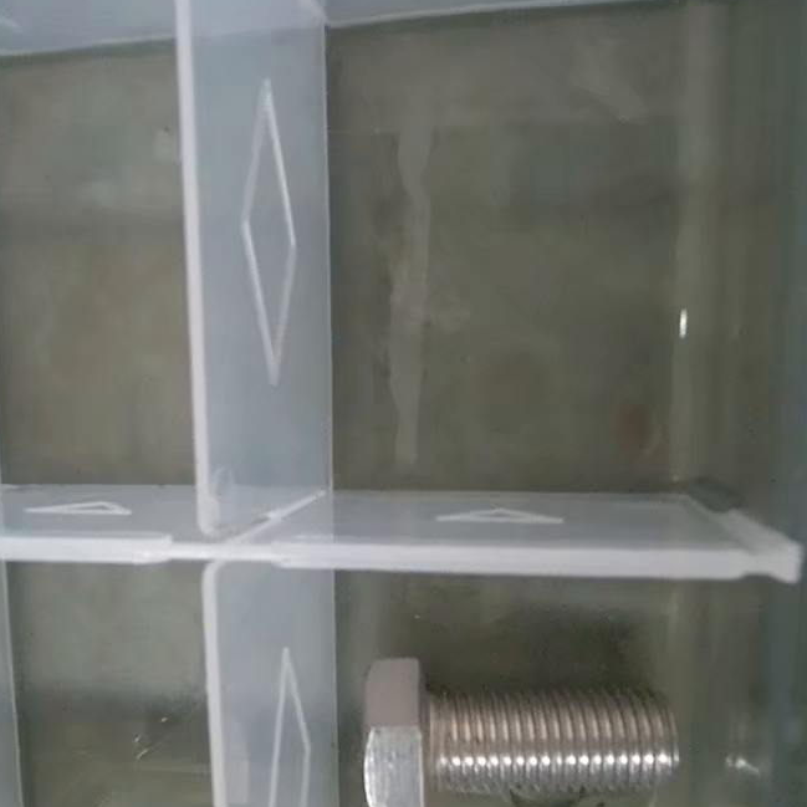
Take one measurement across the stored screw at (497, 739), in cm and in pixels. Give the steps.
Physical size ≈ 5.2 cm
Opposite edges: (364, 739), (677, 739)
Size in the image = 677 - 364 = 313 px
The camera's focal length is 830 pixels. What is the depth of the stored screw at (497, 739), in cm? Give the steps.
Depth = focal length × physical size / size in the image = 830 × 5.2 / 313 = 13.8 cm
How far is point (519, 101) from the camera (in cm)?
13.5
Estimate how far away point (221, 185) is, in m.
0.10
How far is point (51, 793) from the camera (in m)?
0.17
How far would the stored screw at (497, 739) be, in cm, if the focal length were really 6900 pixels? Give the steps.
Depth = focal length × physical size / size in the image = 6900 × 5.2 / 313 = 114.6 cm
